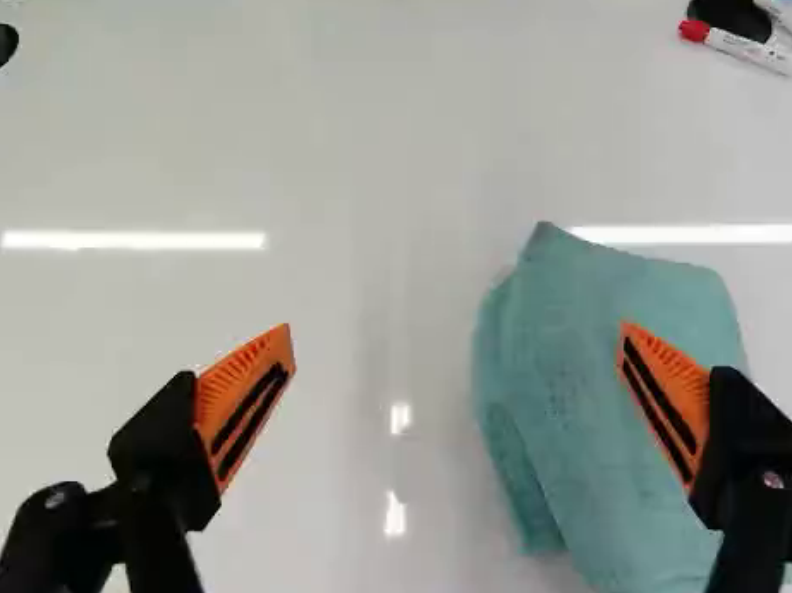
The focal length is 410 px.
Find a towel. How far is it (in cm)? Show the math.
Location: (572, 382)
Opposite edges: (575, 570), (624, 251)
Size in pixels = sqrt((624 - 575)^2 + (570 - 251)^2) = 323 px
Real size ≈ 20.6 cm
Distance from the camera = focal length * real size / size in pixels = 410 * 20.6 / 323 = 26.1 cm
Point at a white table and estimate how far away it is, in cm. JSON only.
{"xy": [351, 143], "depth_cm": 38.0}
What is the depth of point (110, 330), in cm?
31.5
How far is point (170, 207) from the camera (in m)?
0.357
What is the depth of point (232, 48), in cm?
42.9
